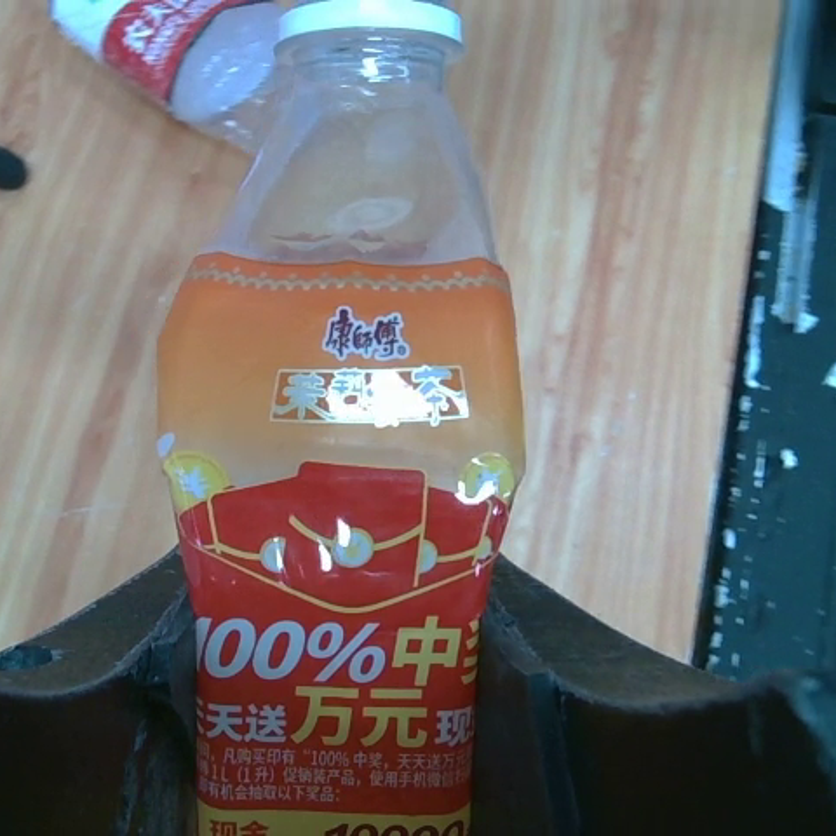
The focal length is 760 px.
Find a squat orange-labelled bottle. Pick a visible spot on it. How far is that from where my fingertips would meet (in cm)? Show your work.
Where the fingertips would meet: pixel (339, 513), depth ~ 14.9 cm
Squat orange-labelled bottle: pixel (340, 384), depth ~ 9.1 cm
Ahead = object depth - fingertip depth = 9.1 - 14.9 = -5.8 cm
Right of the fingertips ~ 0.1 cm
Down from the fingertips ~ -2.2 cm
Total distance = sqrt(ahead**2 + right**2 + down**2) = sqrt((-5.8)**2 + 0.1**2 + (-2.2)**2) = 6.2 cm
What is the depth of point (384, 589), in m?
0.087
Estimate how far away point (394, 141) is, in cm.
11.0
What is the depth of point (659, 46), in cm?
36.6
